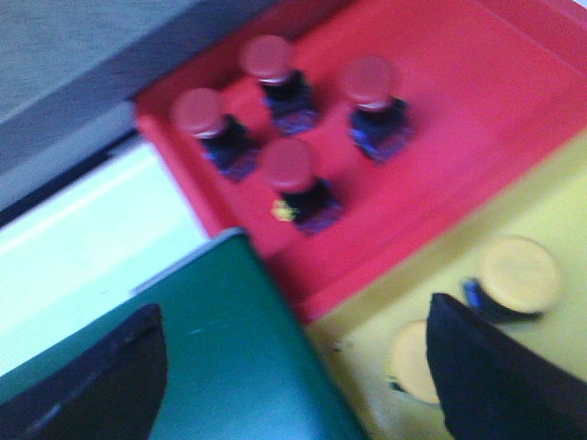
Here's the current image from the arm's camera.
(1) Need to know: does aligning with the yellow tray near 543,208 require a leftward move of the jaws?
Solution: Nope.
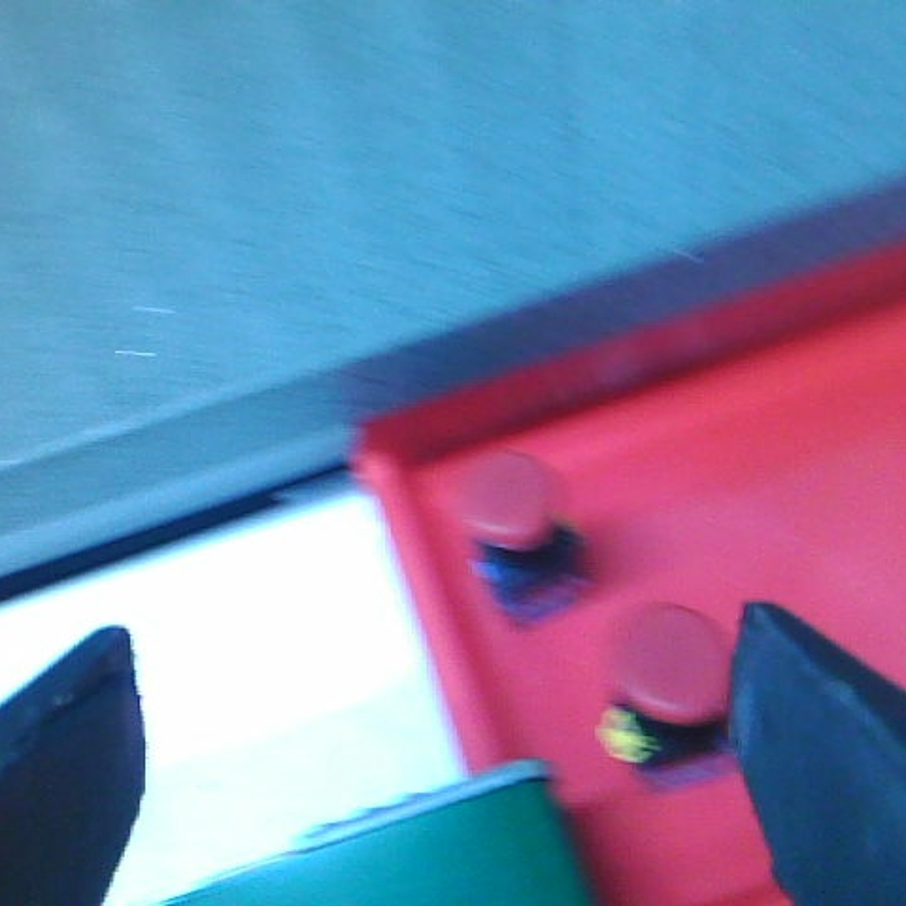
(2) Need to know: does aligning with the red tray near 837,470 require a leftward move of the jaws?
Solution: Nope.
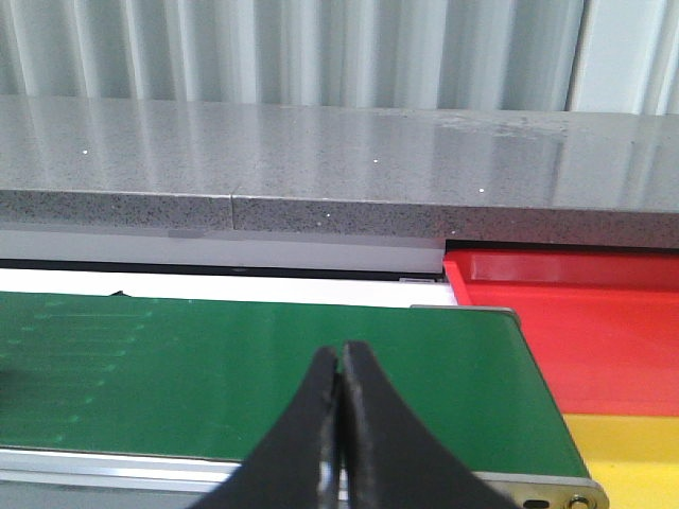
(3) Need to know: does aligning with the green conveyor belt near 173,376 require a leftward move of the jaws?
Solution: Yep.
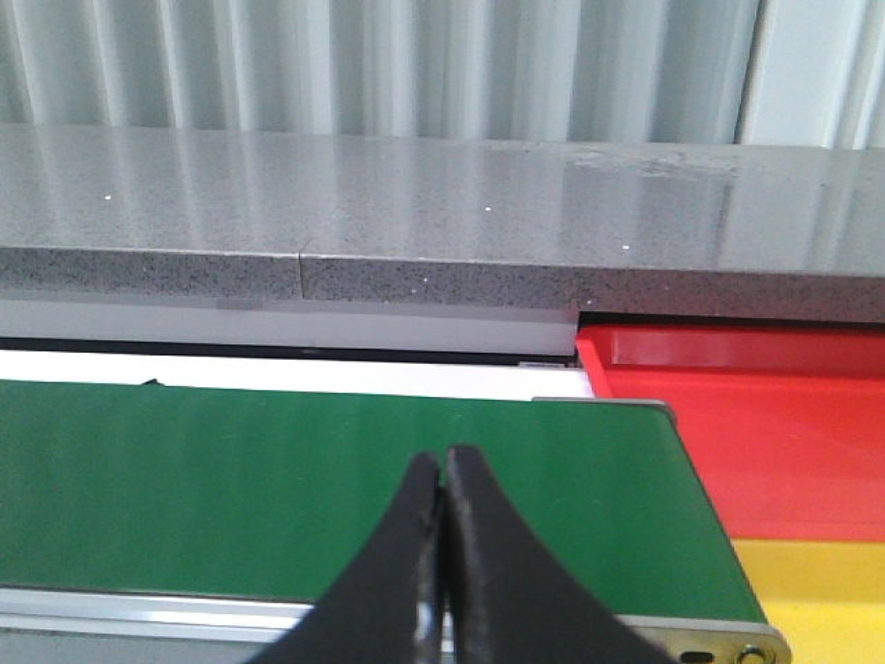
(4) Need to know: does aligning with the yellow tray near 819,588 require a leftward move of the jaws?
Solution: Nope.
